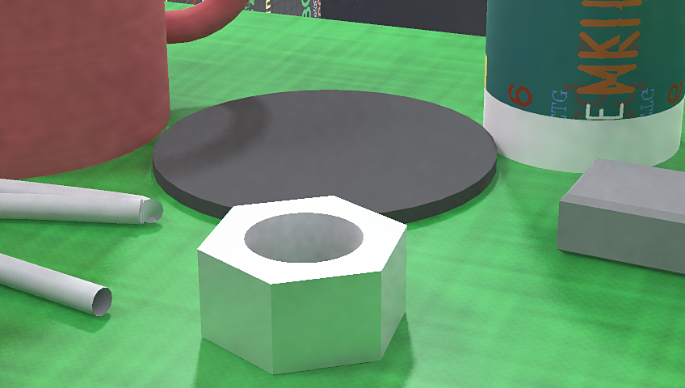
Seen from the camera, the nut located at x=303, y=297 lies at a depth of 11 in.
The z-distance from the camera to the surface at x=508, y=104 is 15 in.
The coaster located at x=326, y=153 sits 15 in from the camera.
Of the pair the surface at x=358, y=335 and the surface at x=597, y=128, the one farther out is the surface at x=597, y=128.
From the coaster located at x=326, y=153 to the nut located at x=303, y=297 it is 4 in.
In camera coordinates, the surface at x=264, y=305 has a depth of 11 in.
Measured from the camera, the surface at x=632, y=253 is 13 in away.
